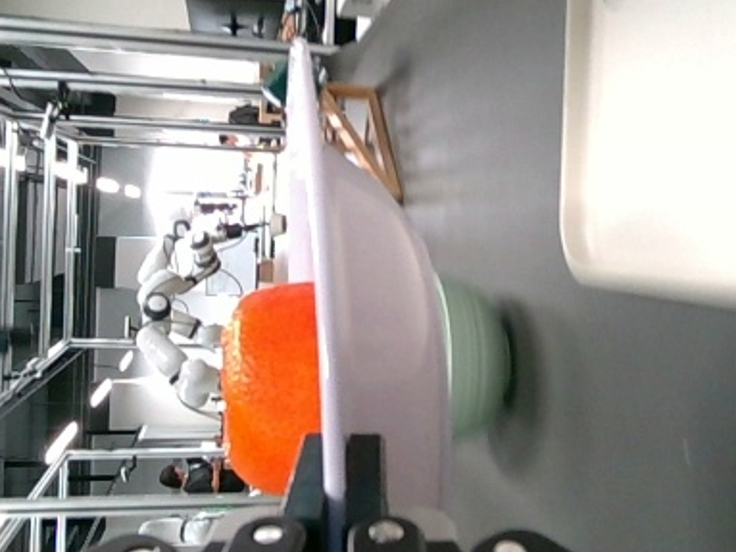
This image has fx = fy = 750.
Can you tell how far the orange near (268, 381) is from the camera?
~21 cm
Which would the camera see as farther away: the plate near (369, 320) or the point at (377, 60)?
The point at (377, 60)
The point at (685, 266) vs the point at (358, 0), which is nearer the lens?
The point at (685, 266)
